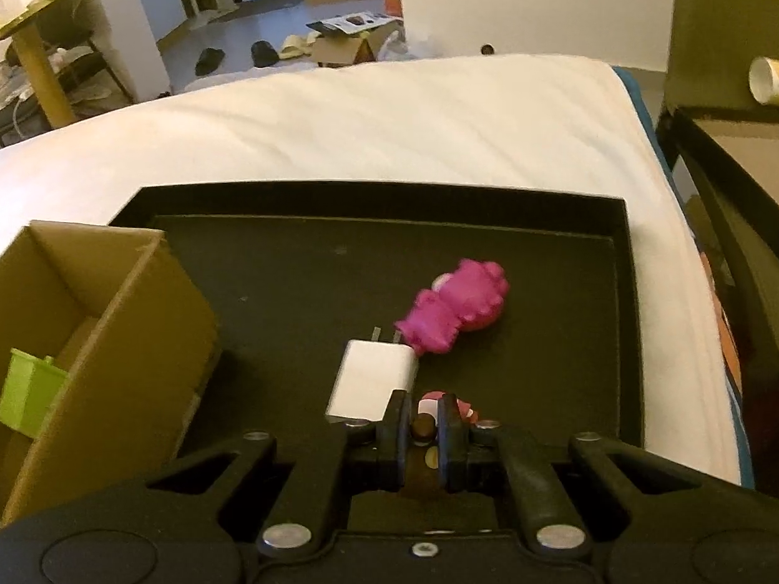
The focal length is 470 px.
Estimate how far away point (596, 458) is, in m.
0.077
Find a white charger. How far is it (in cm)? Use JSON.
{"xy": [373, 388], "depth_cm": 22.8}
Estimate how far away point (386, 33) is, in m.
1.348
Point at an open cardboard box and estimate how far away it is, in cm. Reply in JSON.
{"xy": [119, 354], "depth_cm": 17.6}
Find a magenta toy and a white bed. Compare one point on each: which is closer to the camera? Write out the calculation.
Magenta toy: at (457, 314), depth ≈ 24.4 cm
White bed: at (350, 129), depth ≈ 42.8 cm
Compare the depths: 24.4 < 42.8
Answer: magenta toy
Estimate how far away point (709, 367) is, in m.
0.222
